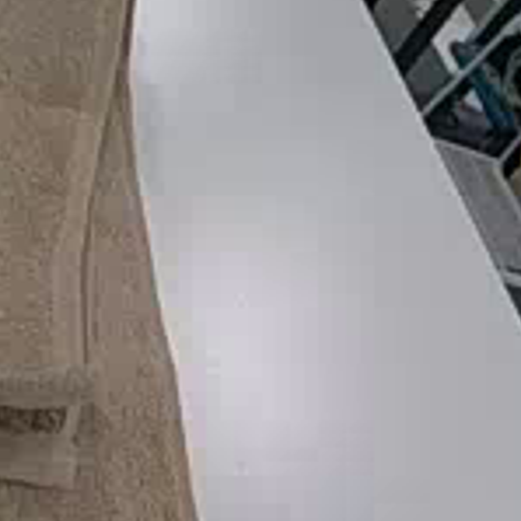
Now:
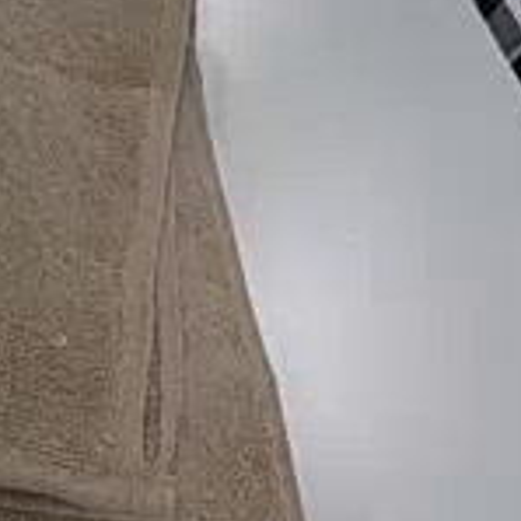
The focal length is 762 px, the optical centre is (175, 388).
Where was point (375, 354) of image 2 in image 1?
[280, 365]
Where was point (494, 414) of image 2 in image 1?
[385, 422]
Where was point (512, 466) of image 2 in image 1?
[398, 469]
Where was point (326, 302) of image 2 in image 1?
[238, 316]
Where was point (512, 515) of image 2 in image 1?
[396, 512]
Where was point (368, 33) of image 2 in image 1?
[290, 72]
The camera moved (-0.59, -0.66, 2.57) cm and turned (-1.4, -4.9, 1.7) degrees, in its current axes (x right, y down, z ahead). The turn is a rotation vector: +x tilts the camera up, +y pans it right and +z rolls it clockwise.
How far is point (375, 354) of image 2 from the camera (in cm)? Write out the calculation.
In image 1: (280, 365)
Lens distortion: small
Corrected for the turn = (280, 365) rotated by (1.4, 4.9, -1.7) degrees = (346, 342)
Disparity in x = 346 - 375 = -29 px
Pixels from centre = 346 - 175 = 171 px
Depth = (focal length * move right - pixels from centre * move ahead) / disparity = (762 * (-0.59) - 171 * 2.57) / (-29) = (-449.58 - 439.47) / (-29) = -889.05 / (-29) = 30.7 cm
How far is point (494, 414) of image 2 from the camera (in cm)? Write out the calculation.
In image 1: (385, 422)
Lens distortion: small
Corrected for the turn = (385, 422) rotated by (1.4, 4.9, -1.7) degrees = (457, 397)
Disparity in x = 457 - 494 = -37 px
Pixels from centre = 457 - 175 = 282 px
Depth = (focal length * move right - pixels from centre * move ahead) / disparity = (762 * (-0.59) - 282 * 2.57) / (-37) = (-449.58 - 724.74) / (-37) = -1174.32 / (-37) = 31.7 cm
